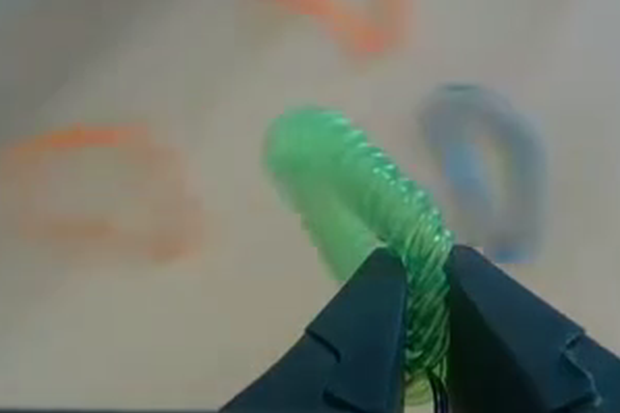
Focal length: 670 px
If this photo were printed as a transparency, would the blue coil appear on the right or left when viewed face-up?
Right

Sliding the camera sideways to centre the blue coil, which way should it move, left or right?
Right

